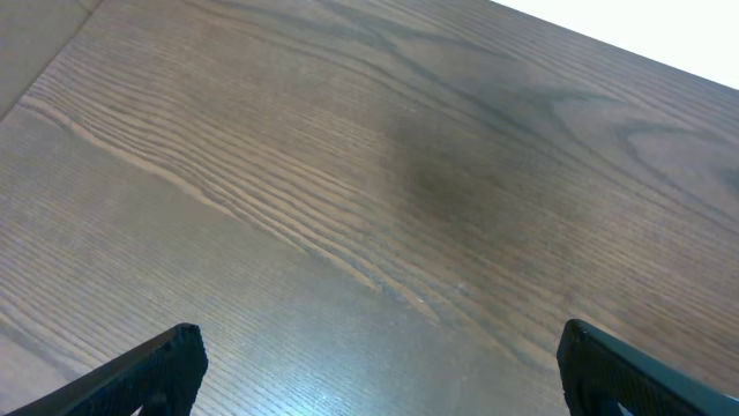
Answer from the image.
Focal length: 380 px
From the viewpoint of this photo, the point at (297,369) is three hundred thirty-one millimetres away.
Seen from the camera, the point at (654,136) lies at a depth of three hundred eighty-six millimetres.
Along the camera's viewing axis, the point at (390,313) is three hundred forty-two millimetres out.
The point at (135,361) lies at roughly seventy-two millimetres from the camera.
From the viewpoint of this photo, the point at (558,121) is three hundred ninety-four millimetres away.
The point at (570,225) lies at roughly three hundred sixty-one millimetres from the camera.
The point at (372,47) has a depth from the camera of four hundred twenty-seven millimetres.
